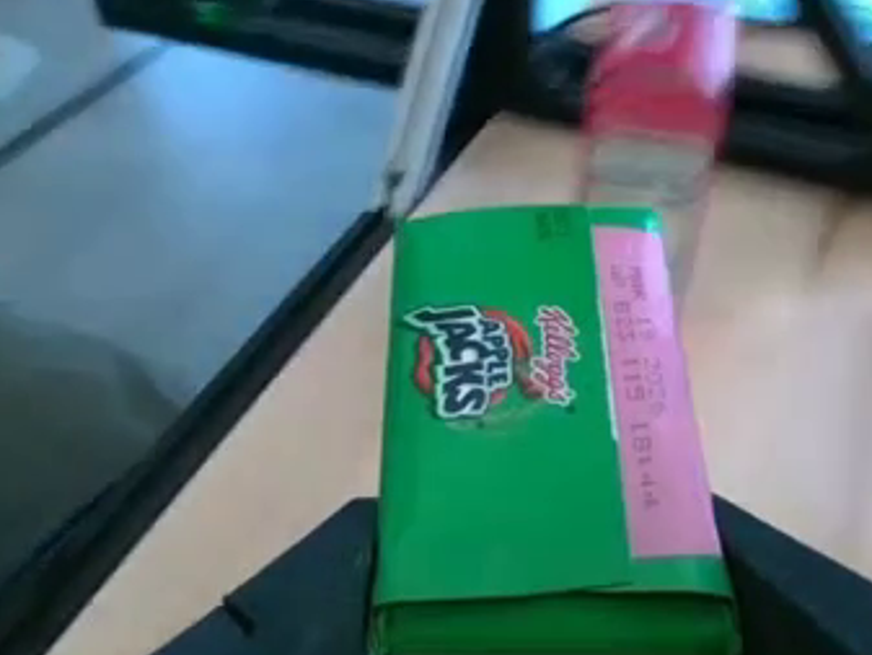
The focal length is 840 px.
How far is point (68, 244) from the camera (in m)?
1.604
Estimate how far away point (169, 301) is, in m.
1.491
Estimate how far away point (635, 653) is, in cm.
8.5
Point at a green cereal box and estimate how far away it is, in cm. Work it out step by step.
Location: (552, 604)
Edge pixels: (381, 530), (715, 530)
Span in the image = 715 - 381 = 334 px
True span ≈ 3.5 cm
Depth = focal length * true span / span in the image = 840 * 3.5 / 334 = 8.8 cm
